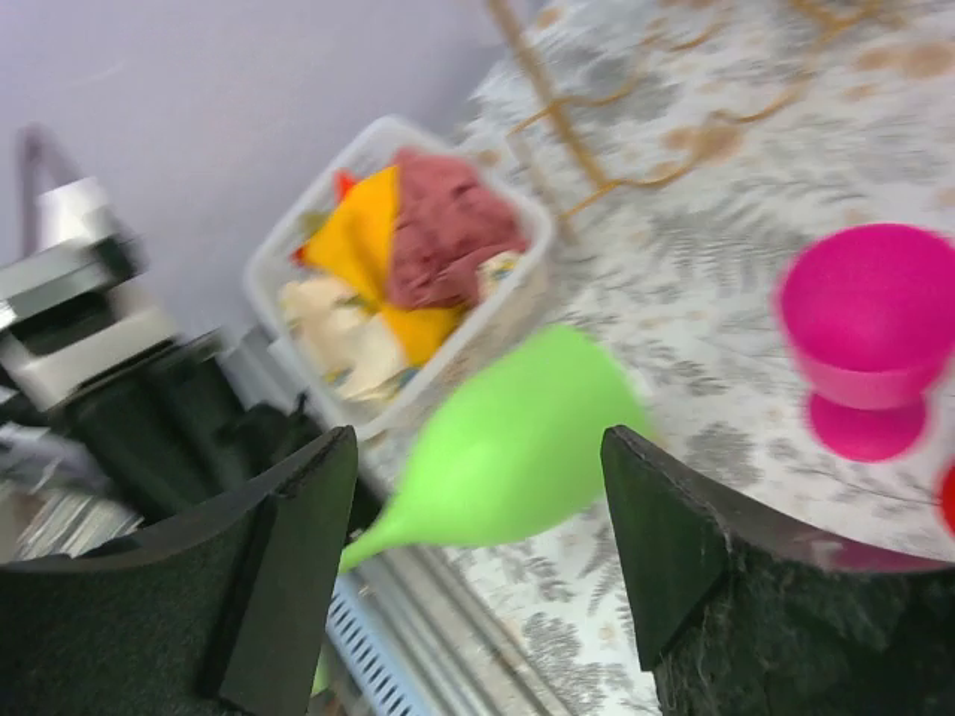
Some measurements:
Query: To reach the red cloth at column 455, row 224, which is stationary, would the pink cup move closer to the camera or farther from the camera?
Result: farther
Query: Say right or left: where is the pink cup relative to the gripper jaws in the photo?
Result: right
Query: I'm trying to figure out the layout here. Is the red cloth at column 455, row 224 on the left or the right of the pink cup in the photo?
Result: left
